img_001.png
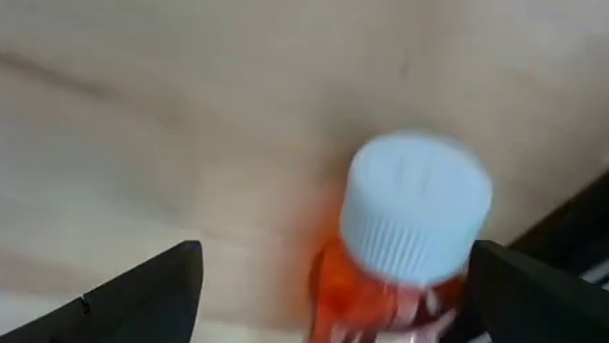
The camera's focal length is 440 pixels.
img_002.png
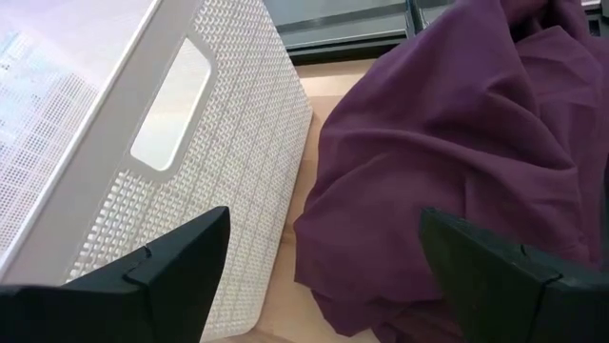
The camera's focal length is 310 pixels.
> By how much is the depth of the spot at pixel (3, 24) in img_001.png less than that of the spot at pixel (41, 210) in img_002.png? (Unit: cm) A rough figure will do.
4 centimetres
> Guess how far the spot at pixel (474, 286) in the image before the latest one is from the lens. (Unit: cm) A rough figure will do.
11 centimetres
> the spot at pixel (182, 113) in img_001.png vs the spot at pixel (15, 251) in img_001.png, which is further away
The spot at pixel (15, 251) in img_001.png
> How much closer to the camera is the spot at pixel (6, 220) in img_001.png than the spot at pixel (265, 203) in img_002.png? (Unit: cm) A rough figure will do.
16 centimetres
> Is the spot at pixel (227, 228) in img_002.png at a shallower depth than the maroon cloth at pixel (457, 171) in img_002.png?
Yes
